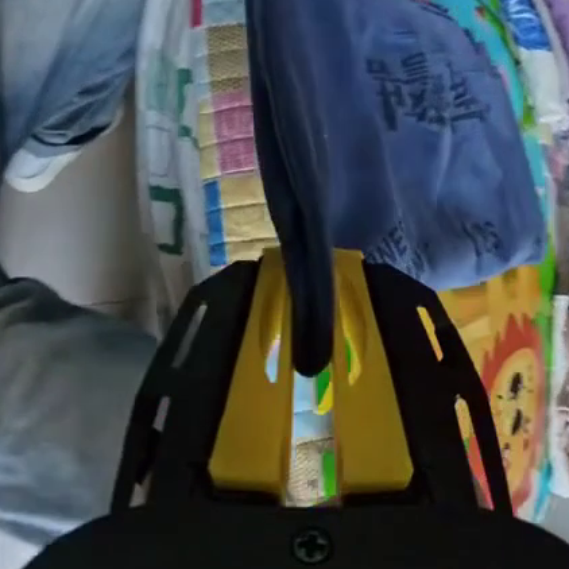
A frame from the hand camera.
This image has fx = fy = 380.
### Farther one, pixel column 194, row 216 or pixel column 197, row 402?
pixel column 194, row 216

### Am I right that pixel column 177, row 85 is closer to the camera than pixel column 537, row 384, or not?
yes

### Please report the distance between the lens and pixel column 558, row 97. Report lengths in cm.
61.0

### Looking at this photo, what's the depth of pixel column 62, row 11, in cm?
30.1

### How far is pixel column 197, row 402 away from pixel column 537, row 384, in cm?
74.8

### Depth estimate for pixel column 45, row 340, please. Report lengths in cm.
28.5

